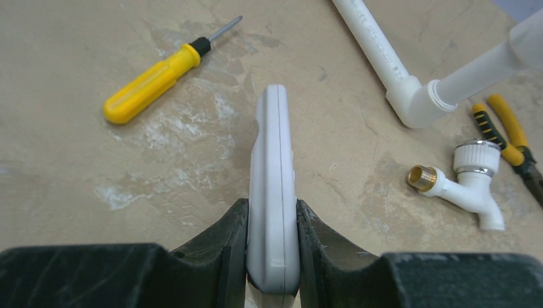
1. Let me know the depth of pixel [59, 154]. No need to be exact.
roughly 18 cm
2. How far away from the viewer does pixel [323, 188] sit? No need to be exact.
roughly 23 cm
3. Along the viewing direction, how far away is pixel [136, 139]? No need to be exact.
roughly 20 cm
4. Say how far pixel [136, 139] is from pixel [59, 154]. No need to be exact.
roughly 5 cm
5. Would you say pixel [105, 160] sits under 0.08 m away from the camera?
no
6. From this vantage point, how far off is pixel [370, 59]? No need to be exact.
roughly 29 cm
